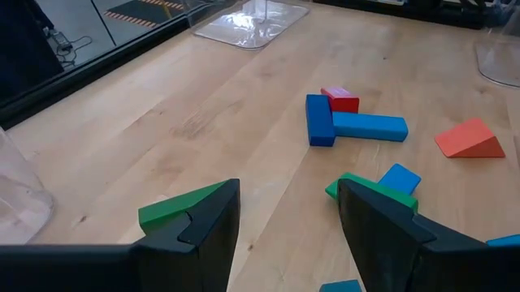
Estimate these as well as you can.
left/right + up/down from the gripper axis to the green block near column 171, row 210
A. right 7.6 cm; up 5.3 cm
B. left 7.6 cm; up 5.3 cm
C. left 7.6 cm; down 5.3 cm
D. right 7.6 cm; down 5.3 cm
C. left 7.6 cm; down 5.3 cm
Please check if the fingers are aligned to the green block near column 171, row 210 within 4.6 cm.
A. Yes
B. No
B. No
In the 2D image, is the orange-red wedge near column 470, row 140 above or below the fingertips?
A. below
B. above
B. above
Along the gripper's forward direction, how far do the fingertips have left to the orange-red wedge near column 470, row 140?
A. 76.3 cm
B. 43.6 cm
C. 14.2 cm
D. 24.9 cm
C. 14.2 cm
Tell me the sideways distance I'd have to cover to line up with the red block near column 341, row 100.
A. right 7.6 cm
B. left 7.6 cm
A. right 7.6 cm
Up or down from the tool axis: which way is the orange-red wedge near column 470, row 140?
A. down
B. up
A. down
